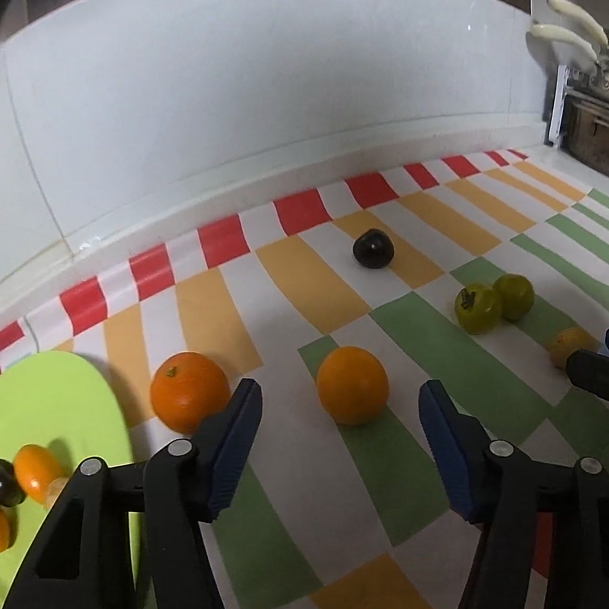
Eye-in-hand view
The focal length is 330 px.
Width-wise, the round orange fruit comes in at 3.2 cm.
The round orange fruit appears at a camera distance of 13.4 cm.
